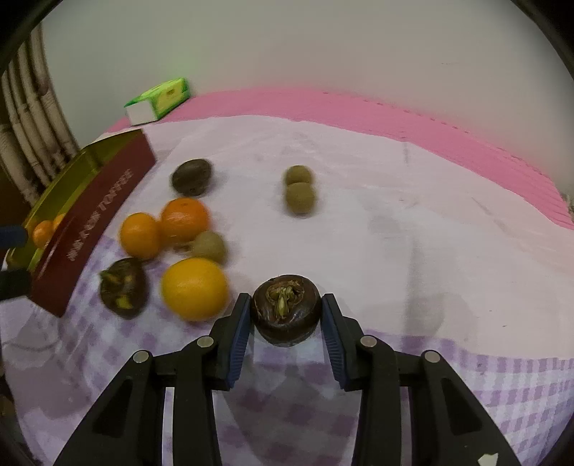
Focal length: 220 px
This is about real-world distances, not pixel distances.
distance from the spot at (x=332, y=89) to the spot at (x=180, y=131) is roughly 11.1 in
The Euclidean distance from the spot at (x=126, y=286) to the spot at (x=384, y=333) measures 6.5 in.
Comparing how far the spot at (x=384, y=333) and the spot at (x=300, y=98) are from the camera, the nearer is the spot at (x=384, y=333).
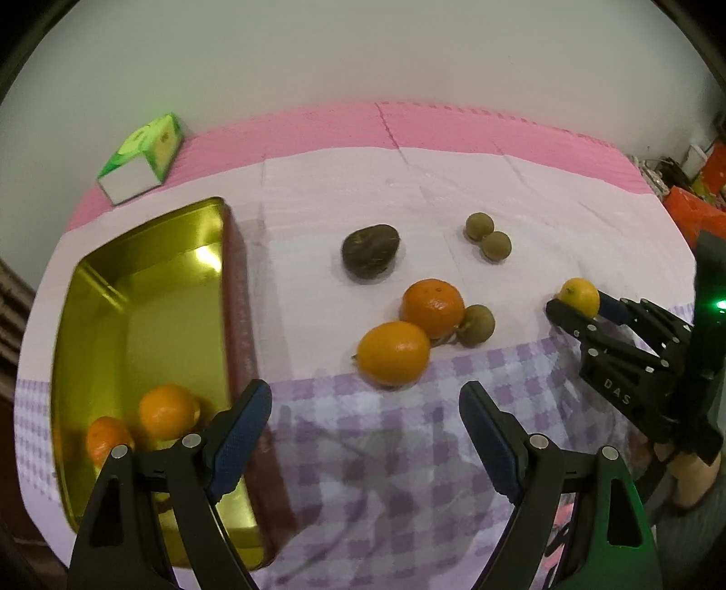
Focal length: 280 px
distance from the spot at (x=274, y=255) to the spot at (x=321, y=340) is roughly 3.2 in
The Euclidean distance from the spot at (x=350, y=217) to the spot at (x=280, y=353) measures 5.0 in.
Comparing how far the spot at (x=370, y=464) and the spot at (x=247, y=434) are from the camera, the nearer is the spot at (x=247, y=434).
